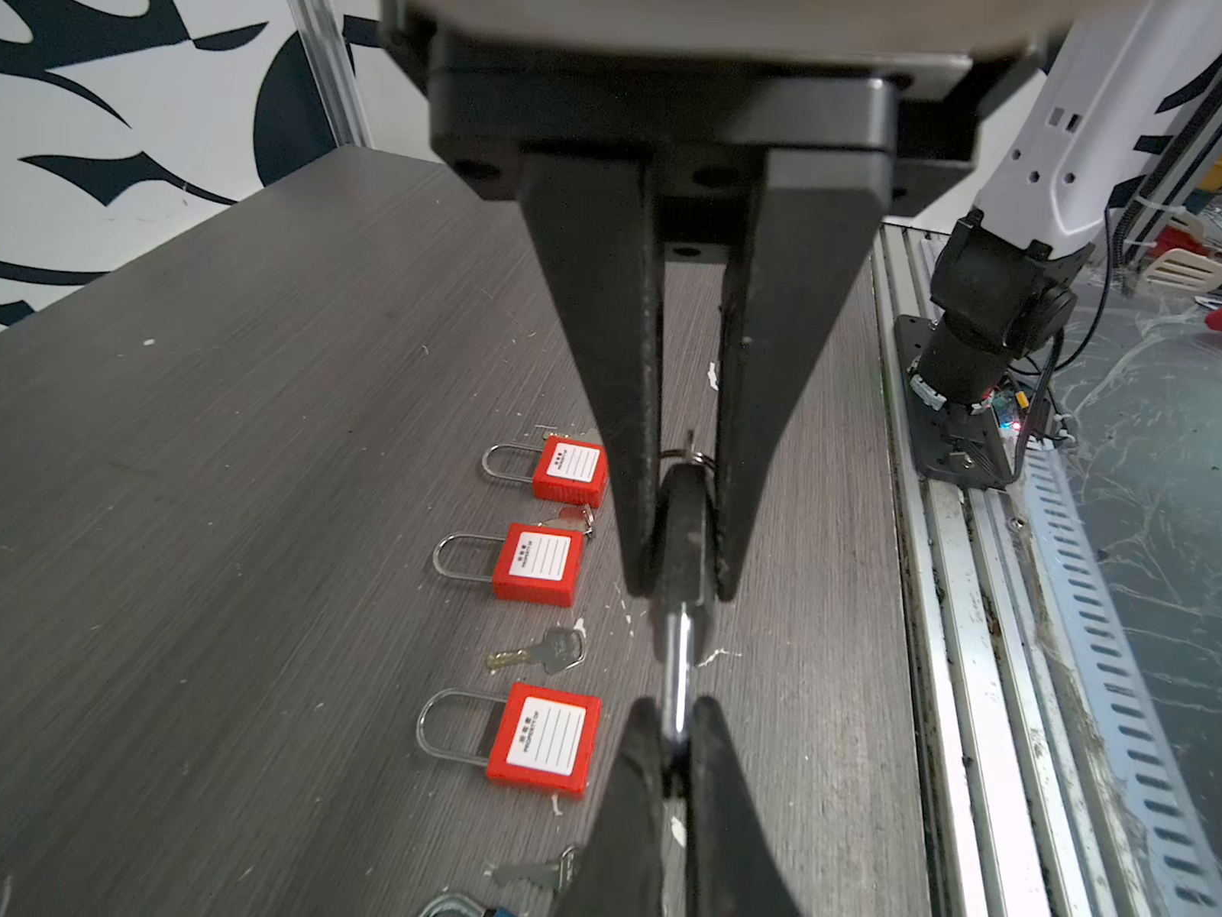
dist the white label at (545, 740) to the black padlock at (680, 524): 8 inches.
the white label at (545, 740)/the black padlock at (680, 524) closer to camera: The black padlock.
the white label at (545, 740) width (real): 1 inch.
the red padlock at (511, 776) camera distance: 9 inches.
